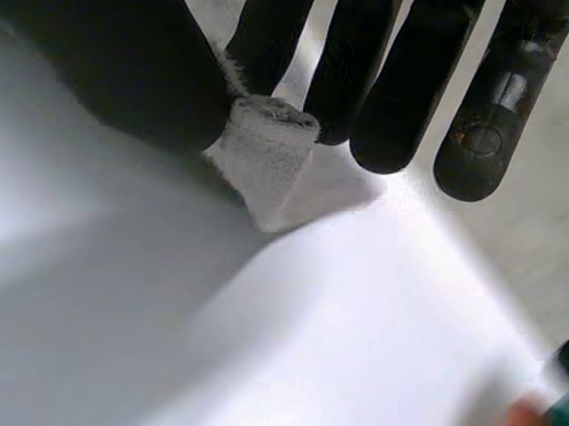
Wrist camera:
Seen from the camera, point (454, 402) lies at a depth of 36.3 centimetres.
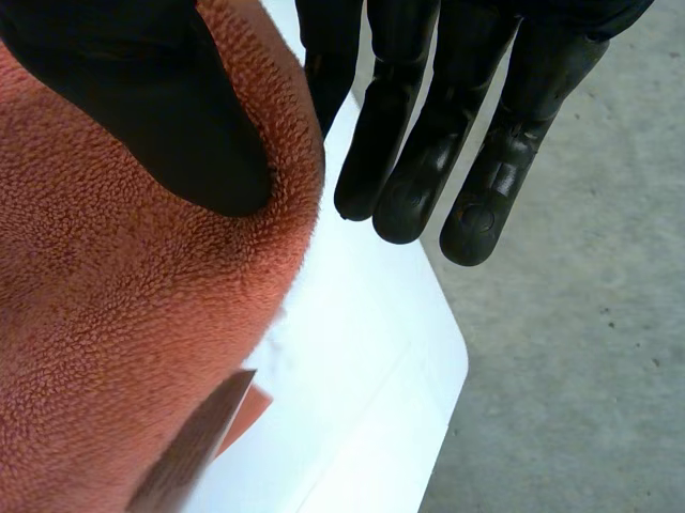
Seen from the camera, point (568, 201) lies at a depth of 56.4 centimetres.
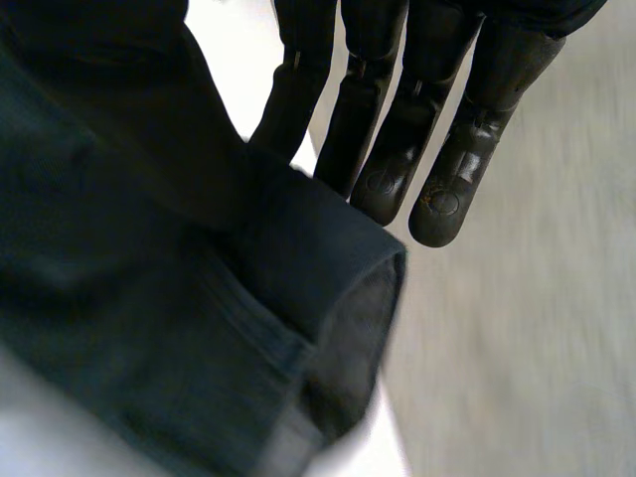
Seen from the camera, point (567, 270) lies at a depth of 51.6 centimetres.
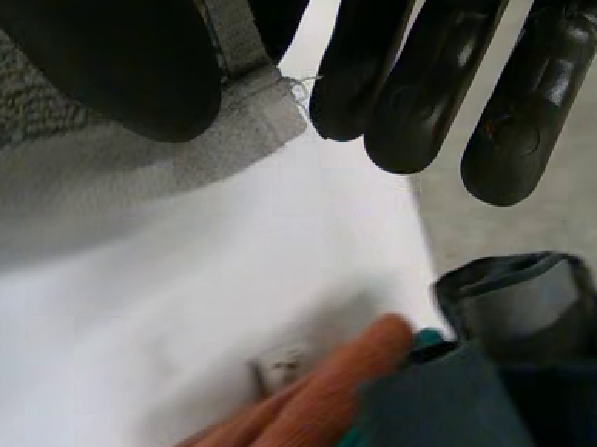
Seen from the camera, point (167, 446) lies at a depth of 23.0 centimetres.
